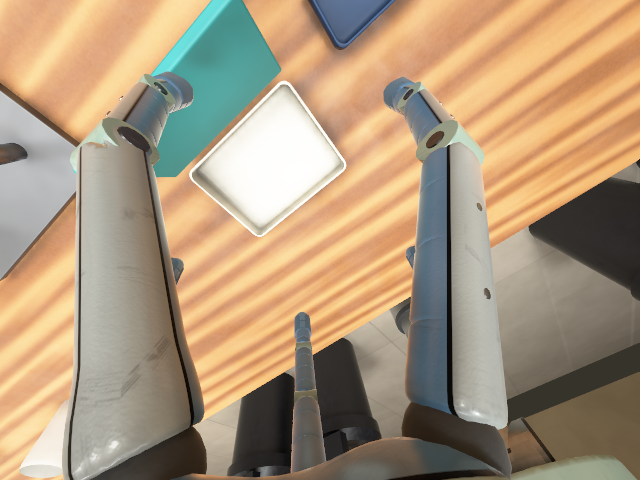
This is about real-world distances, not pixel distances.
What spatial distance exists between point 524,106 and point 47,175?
1.988 ft

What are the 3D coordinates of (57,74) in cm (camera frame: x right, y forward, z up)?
(-27.0, 23.9, 17.0)

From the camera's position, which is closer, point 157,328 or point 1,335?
point 157,328

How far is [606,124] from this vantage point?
0.341 meters

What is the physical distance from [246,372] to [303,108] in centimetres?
55.5

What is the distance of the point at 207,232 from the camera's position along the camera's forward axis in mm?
349

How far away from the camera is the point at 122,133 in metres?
0.058

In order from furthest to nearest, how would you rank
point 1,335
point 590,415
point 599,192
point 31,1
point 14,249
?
1. point 590,415
2. point 599,192
3. point 1,335
4. point 14,249
5. point 31,1

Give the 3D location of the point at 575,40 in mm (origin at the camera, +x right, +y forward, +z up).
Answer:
(308, 281, 241)

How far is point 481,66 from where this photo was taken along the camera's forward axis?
283 mm

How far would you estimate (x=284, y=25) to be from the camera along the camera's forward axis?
0.242 m

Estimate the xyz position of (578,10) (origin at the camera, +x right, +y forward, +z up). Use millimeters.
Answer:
(296, 266, 262)

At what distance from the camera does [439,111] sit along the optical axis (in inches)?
3.05

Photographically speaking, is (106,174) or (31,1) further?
(31,1)

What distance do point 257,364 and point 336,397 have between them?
1099mm

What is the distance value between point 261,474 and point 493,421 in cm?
192.1

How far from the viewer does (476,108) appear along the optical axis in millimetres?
307

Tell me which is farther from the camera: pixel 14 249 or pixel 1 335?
pixel 1 335

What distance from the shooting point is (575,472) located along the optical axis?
306 mm

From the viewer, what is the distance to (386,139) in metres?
0.313

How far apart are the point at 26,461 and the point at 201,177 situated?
634 mm

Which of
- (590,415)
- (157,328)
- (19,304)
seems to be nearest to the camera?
(157,328)

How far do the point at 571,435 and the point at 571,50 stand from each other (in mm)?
4564
